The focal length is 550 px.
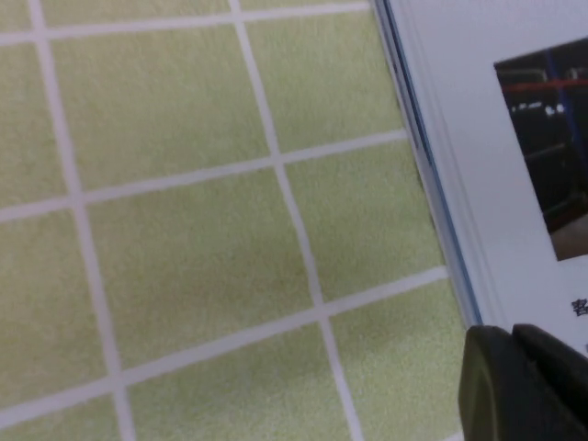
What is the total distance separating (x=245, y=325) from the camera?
0.152 metres

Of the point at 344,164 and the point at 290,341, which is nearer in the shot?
the point at 290,341

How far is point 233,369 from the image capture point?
0.484 feet

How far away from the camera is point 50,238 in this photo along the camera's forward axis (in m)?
0.141

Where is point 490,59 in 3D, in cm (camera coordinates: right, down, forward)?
(7.3, -6.2, 20.4)

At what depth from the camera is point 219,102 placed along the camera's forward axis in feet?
0.548

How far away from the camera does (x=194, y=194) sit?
0.157m

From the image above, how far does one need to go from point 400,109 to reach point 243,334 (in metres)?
0.093

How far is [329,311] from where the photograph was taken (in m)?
0.161

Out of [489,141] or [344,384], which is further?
[489,141]

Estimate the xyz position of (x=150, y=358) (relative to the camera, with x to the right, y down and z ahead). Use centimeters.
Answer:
(-3.6, 3.3, 14.2)

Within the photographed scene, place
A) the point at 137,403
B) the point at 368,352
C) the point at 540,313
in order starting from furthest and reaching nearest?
1. the point at 540,313
2. the point at 368,352
3. the point at 137,403

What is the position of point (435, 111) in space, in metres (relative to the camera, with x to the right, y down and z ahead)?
(0.050, -0.040, 0.192)

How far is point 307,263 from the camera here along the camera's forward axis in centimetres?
16.2

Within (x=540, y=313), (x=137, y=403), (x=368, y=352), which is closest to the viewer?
(x=137, y=403)

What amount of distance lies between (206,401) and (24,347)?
4.6 centimetres

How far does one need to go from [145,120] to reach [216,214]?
33 mm

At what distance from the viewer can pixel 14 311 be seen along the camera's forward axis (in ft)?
0.441

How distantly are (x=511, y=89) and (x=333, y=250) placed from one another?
0.096 metres

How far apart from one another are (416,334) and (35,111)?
12.5cm

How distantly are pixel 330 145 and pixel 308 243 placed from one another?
0.033 meters

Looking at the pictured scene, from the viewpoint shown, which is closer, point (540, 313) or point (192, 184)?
point (192, 184)

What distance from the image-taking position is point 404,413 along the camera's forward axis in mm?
160
